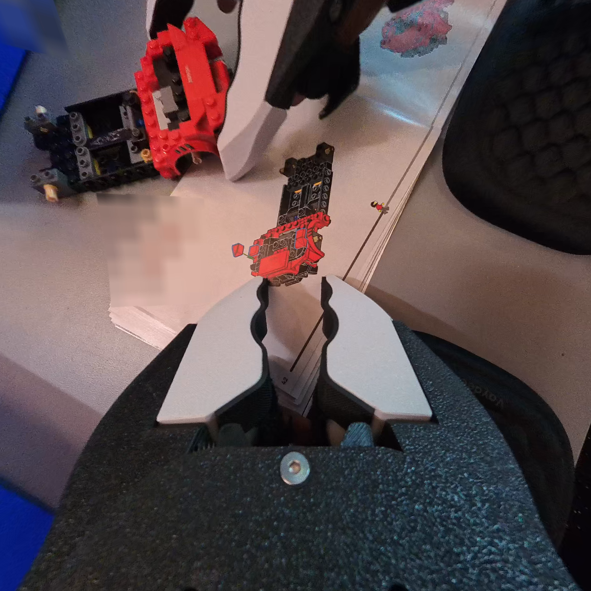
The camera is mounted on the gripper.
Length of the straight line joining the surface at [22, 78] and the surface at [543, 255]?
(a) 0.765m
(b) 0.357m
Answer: b
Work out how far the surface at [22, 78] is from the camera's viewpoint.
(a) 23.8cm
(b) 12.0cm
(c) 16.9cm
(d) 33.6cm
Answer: c
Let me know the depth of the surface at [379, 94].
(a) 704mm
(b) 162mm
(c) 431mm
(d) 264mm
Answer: b
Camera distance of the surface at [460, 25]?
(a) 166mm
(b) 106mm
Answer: a
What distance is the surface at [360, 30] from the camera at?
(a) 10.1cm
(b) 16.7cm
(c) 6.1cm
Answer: a
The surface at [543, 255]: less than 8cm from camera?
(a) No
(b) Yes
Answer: a
